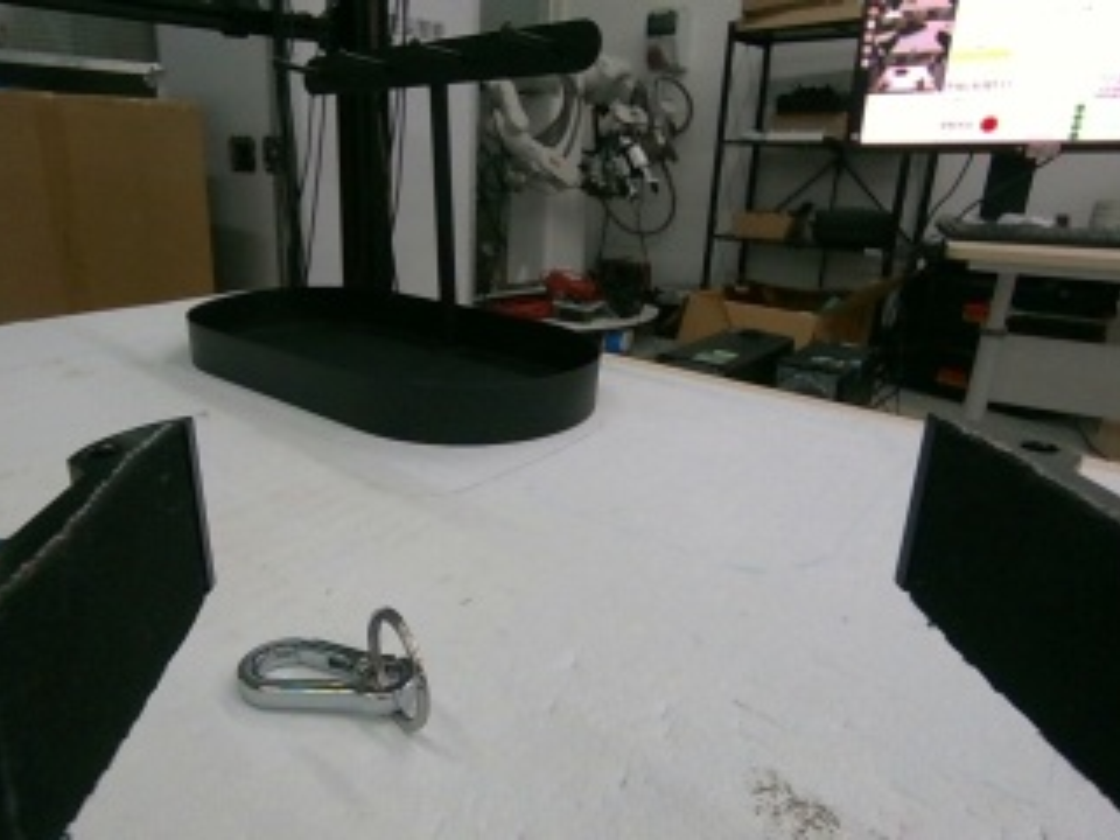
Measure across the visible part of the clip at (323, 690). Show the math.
Real size ~ 4.1 cm
Edges: (264, 709), (422, 661)
Apparent size = sqrt((422 - 264)**2 + (709 - 661)**2) = 165 px
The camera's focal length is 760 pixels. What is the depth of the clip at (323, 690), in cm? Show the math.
Distance from the camera = focal length * real size / apparent size = 760 * 4.1 / 165 = 18.9 cm
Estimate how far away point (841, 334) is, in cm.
254.7
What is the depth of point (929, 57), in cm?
147.2
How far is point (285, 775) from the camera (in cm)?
16.8
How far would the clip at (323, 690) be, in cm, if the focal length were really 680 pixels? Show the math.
Distance from the camera = focal length * real size / apparent size = 680 * 4.1 / 165 = 16.9 cm
